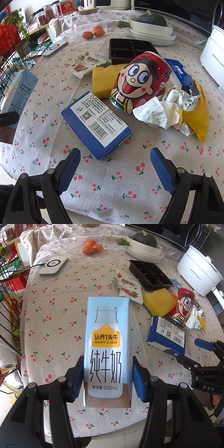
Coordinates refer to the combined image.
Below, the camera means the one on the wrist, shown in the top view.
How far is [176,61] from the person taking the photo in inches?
7.80

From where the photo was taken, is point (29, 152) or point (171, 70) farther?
point (29, 152)

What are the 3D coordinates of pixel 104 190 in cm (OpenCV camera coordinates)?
(-1.1, 10.2, 11.0)

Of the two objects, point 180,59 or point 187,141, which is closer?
point 187,141

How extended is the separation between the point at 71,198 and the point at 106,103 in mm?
155

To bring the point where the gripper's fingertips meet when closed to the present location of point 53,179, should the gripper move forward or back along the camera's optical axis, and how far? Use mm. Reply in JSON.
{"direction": "back", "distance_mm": 66}

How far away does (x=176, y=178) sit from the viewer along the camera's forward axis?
57mm

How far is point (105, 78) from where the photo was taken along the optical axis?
0.16 m

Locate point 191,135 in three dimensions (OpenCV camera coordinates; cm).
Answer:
(12.6, 3.5, 13.1)

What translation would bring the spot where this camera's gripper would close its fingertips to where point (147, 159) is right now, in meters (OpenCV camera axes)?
(0.042, 0.016, 0.002)

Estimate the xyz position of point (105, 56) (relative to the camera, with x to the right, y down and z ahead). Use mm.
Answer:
(-18, -139, 241)

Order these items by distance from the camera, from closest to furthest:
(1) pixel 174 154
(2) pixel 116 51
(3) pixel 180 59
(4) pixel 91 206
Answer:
(4) pixel 91 206 → (1) pixel 174 154 → (2) pixel 116 51 → (3) pixel 180 59

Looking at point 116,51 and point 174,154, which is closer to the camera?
point 174,154

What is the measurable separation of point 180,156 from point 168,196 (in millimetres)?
59

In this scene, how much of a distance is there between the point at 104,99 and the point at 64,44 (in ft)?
0.97

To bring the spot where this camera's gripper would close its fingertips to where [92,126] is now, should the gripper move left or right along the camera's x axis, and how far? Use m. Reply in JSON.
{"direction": "left", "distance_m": 0.031}

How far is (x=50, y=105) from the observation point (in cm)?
17.9

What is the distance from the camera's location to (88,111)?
142 millimetres

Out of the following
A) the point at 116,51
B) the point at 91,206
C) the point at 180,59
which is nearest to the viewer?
the point at 91,206

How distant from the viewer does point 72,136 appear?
0.15 metres

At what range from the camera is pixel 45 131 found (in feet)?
0.51

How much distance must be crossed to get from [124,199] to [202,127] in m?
0.15

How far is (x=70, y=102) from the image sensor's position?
0.588ft

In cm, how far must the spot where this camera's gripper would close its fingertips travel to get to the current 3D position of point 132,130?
4.0

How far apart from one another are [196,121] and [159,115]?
0.06m

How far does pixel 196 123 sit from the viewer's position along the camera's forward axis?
0.366ft

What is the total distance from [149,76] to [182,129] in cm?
8.3
